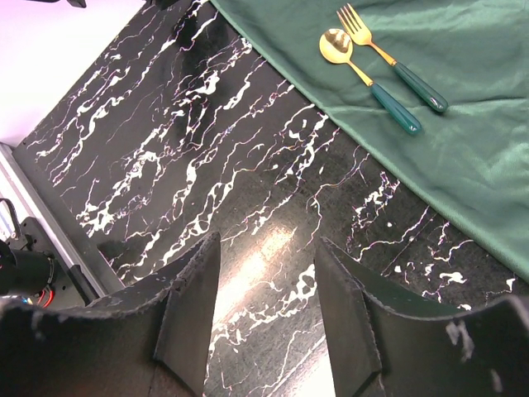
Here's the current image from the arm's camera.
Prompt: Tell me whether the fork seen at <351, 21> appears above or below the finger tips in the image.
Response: In the image, the fork seen at <351, 21> is above the finger tips.

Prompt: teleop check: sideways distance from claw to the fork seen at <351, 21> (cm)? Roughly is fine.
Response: Looks like 12cm to the right.

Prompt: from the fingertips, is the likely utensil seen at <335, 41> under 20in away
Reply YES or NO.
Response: YES.

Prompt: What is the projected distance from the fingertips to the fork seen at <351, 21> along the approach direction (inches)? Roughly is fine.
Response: I'd say 15in.

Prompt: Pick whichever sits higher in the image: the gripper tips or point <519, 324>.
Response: In the image, the gripper tips appear higher than point <519, 324>.

